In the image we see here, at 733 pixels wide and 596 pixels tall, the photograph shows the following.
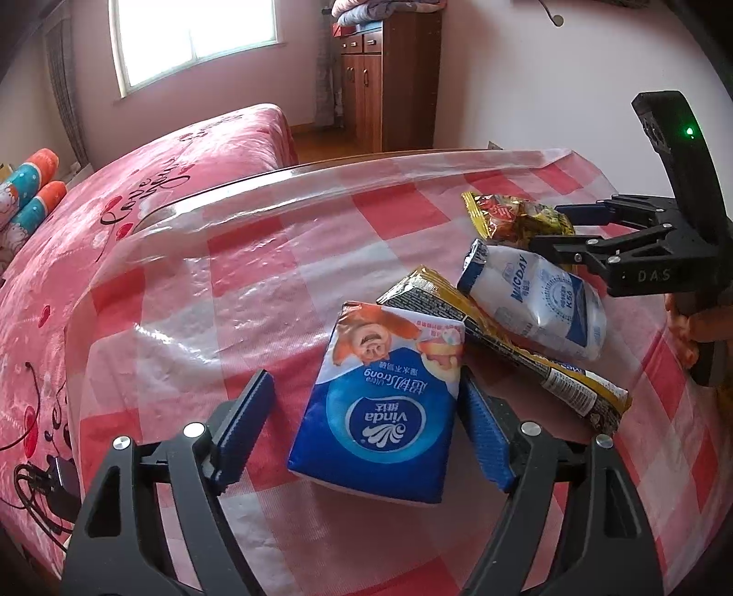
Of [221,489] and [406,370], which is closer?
[221,489]

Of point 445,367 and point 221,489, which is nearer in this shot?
point 221,489

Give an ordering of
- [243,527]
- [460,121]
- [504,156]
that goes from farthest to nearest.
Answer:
[460,121]
[504,156]
[243,527]

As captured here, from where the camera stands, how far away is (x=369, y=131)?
143.4cm

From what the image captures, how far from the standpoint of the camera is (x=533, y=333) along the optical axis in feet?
0.38

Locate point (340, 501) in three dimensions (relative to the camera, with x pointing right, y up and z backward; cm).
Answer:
(-0.9, -7.9, -8.9)

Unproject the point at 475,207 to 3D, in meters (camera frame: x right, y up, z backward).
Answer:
(0.085, 0.069, -0.191)

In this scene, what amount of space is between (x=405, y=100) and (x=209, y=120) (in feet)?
3.27

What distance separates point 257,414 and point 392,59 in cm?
146.1

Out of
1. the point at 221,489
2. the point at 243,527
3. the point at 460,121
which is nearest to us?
the point at 221,489

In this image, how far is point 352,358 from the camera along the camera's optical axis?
0.10 metres

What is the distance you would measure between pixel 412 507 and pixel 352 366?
0.06 meters

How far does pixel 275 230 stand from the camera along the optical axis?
18.7 cm

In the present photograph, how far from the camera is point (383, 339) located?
0.345 ft

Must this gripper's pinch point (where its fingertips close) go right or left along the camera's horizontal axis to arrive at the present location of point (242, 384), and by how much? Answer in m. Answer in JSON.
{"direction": "left", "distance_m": 0.056}

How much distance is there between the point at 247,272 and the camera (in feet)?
0.54

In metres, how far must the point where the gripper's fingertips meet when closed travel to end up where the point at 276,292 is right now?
0.07

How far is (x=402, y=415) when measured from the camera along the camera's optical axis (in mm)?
87

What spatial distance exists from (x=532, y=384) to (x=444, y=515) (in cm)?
7.5

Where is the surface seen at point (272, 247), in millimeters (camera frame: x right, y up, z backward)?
(-59, 35, -177)

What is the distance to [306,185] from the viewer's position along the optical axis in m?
0.21

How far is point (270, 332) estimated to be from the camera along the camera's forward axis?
138 millimetres

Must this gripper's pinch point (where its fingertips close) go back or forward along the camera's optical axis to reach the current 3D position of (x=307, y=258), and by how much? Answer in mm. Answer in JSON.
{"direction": "forward", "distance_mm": 40}

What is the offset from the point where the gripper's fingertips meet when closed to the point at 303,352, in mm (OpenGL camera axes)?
(-28, 9, 0)

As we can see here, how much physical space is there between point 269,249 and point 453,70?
4.510ft

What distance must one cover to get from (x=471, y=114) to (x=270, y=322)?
1.30 meters

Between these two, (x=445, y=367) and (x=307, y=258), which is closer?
(x=445, y=367)
